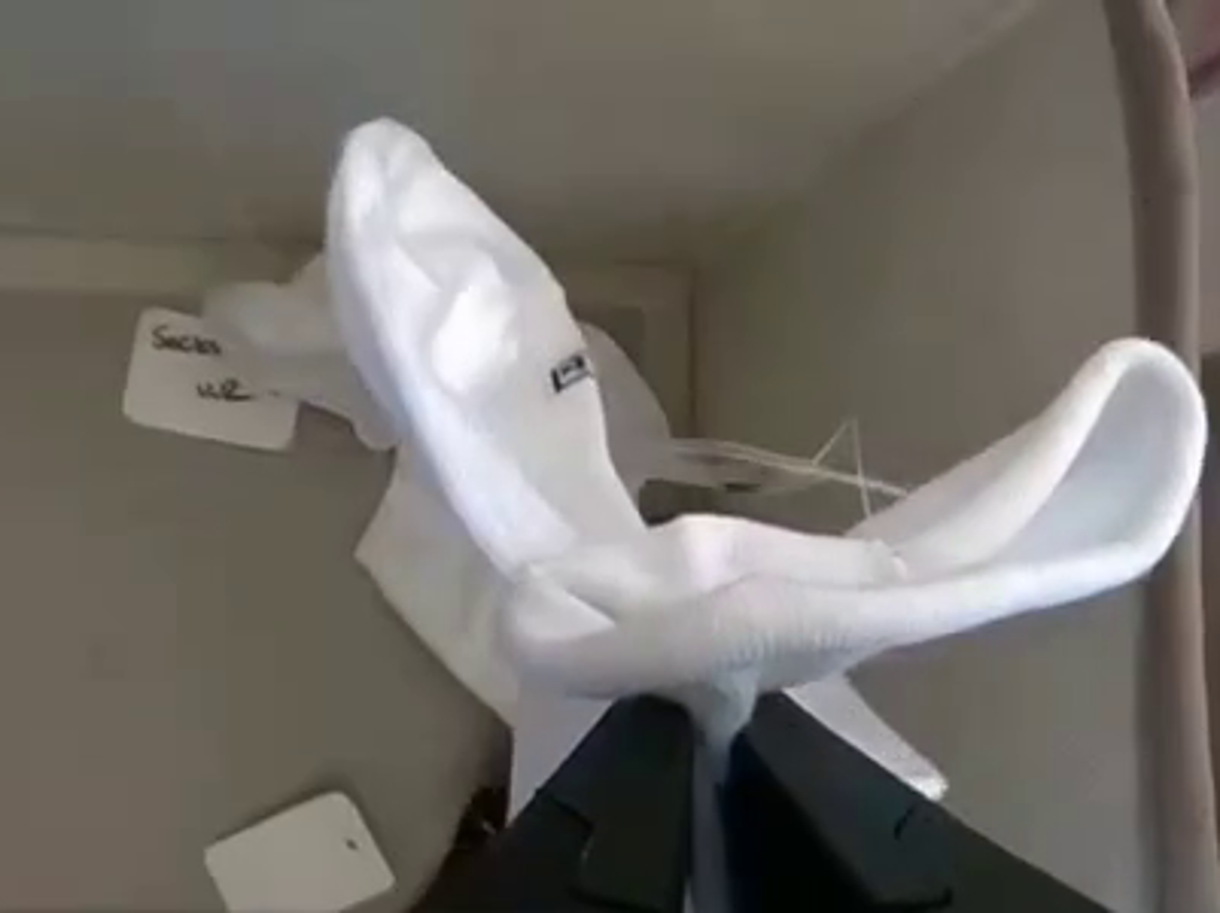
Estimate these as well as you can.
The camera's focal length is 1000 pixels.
Along its longest axis, the white tag at pixel x=205, y=394 measures 5 centimetres.
The real-world width of the white tag at pixel x=205, y=394 is close to 3 centimetres.
